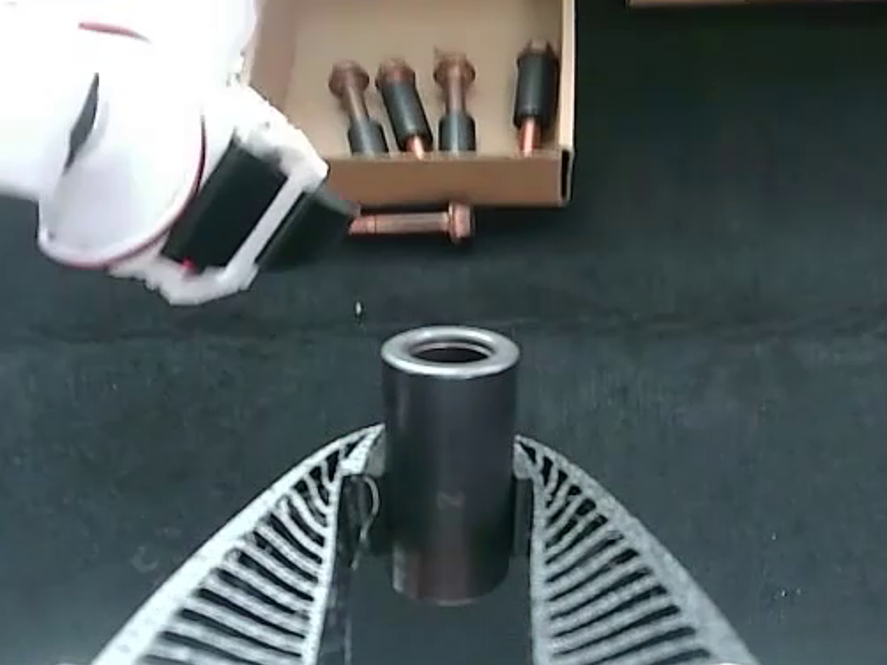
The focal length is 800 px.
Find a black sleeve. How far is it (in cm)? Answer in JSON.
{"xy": [451, 464], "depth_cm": 11.4}
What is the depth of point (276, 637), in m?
0.09
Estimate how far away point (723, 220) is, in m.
0.36
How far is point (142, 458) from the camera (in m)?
0.35
